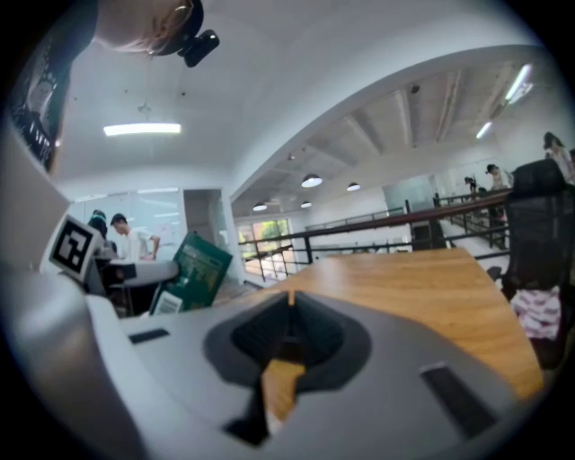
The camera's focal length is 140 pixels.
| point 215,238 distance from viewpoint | 3.13 m |
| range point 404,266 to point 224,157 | 4.08 m |
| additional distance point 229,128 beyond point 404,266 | 2.17 m |
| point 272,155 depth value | 1.85 m |
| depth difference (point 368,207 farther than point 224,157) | 2.97 m |
